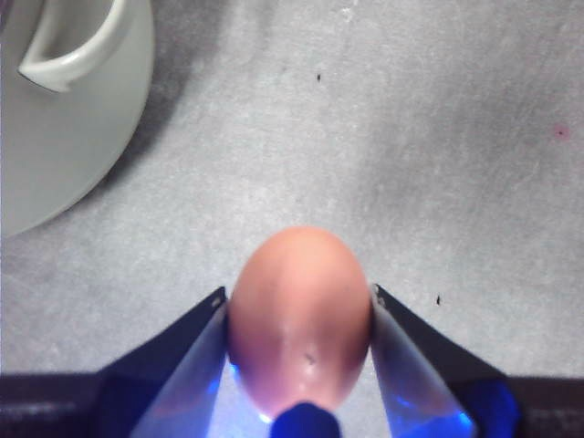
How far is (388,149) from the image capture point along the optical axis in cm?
27.3

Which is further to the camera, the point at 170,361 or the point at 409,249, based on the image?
the point at 409,249

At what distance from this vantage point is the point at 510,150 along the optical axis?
26.7 cm

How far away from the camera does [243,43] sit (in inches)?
11.18

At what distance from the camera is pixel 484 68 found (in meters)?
0.27

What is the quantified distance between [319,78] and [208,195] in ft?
0.36

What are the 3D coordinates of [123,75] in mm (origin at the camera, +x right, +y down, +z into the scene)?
(-96, -78, 227)

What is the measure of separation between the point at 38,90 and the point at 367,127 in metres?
0.18

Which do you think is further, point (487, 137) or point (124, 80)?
point (487, 137)

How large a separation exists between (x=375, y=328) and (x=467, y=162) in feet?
0.62

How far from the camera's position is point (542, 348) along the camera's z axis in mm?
261

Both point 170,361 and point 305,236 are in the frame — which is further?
point 305,236

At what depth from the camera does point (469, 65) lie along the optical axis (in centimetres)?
27.1

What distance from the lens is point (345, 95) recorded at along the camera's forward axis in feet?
0.91

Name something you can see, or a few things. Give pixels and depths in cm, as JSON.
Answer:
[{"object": "egg", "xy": [300, 315], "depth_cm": 10.3}]

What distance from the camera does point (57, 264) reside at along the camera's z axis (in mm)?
285

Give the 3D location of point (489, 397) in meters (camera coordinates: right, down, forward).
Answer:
(0.030, 0.028, 0.065)

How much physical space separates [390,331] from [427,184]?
183 mm
